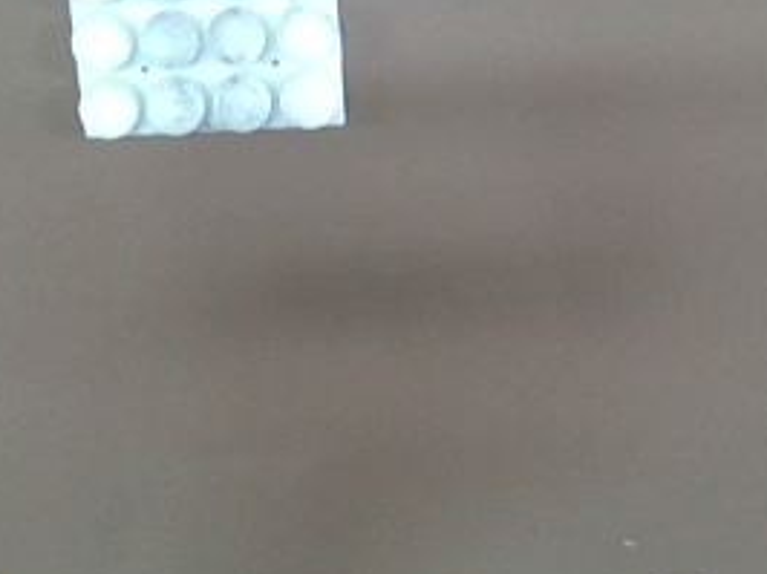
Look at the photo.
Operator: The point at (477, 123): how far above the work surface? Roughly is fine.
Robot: About 0 millimeters
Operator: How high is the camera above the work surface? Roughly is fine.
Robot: About 547 millimeters
